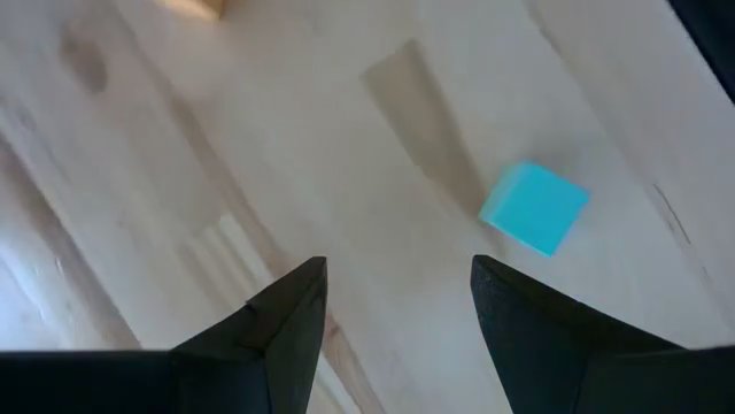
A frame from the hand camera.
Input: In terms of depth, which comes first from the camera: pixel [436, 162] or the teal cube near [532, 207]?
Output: Looks like the teal cube near [532, 207].
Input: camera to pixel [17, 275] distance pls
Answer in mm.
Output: It's about 216 mm away.
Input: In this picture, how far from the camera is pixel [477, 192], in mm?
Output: It's roughly 185 mm from the lens.
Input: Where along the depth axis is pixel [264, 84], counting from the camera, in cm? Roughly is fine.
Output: 19 cm.
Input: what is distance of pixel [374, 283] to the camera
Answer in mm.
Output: 193 mm or so.
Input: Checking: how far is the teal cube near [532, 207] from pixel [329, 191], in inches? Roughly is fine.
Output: The distance is about 4 in.
